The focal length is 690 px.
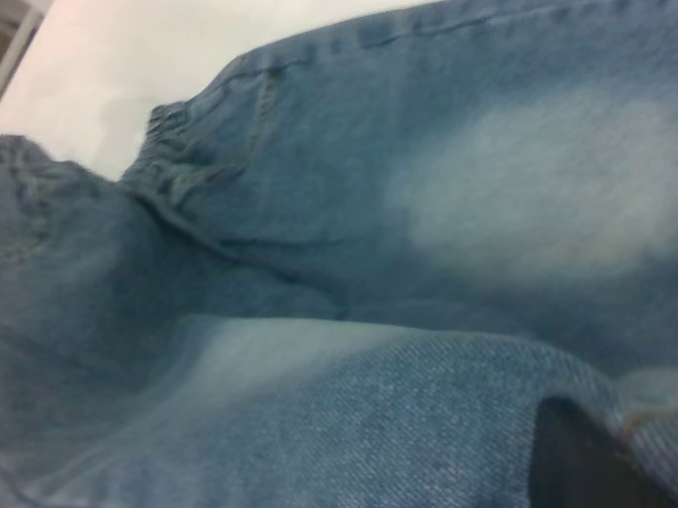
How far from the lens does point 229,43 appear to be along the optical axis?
563 mm

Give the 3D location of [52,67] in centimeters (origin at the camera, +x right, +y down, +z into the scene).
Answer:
(-28.9, -18.9, 70.5)

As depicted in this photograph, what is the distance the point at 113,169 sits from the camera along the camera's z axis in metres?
0.580

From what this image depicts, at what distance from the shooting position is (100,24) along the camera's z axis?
2.241 ft

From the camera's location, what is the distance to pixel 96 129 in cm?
61.8

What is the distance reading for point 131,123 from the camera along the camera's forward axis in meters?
0.591

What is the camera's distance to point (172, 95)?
0.575 m

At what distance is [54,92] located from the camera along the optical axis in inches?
26.99

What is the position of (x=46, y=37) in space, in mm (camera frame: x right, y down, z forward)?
(-310, -230, 738)

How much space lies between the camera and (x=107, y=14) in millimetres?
683

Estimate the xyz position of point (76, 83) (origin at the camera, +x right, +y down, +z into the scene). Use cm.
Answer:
(-25.1, -16.3, 66.8)

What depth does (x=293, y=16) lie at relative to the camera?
0.536 metres
